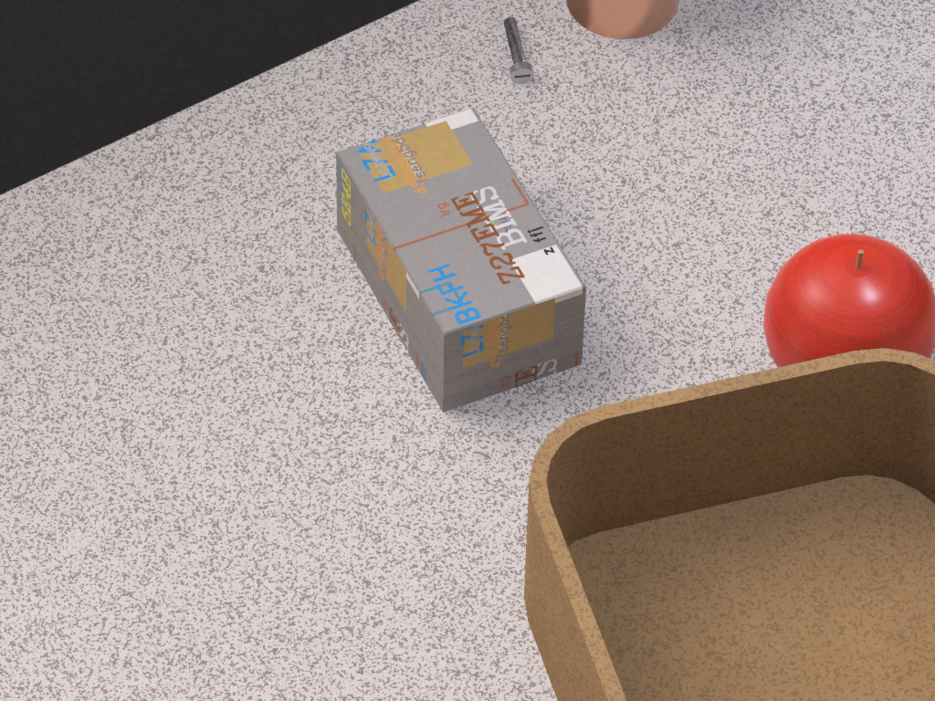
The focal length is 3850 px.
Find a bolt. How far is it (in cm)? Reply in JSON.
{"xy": [519, 66], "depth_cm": 181.0}
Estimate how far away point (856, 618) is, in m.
1.62
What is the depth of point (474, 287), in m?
1.67
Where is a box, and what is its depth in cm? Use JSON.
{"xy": [459, 259], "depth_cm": 167.5}
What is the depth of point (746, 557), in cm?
163.7
